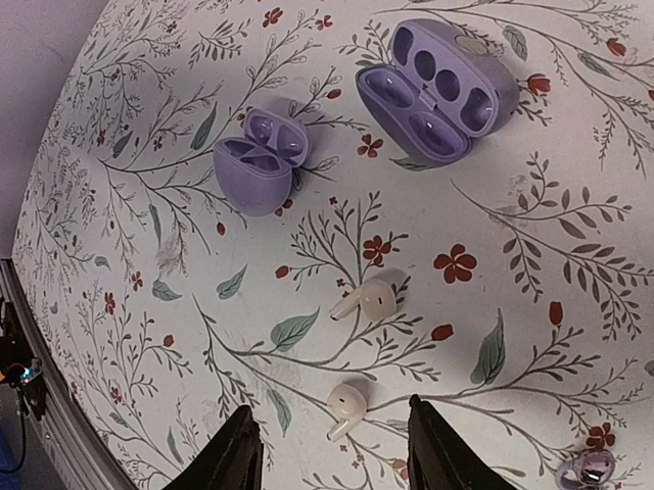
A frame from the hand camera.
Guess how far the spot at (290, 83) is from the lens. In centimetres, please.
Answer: Approximately 18.7 centimetres.
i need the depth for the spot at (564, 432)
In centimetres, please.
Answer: Approximately 10.9 centimetres.
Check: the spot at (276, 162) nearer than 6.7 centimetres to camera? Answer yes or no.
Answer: No.
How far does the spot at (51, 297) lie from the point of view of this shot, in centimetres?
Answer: Approximately 30.2 centimetres.
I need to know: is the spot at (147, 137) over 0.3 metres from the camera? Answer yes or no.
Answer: No.
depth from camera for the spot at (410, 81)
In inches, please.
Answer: Approximately 5.6 inches.
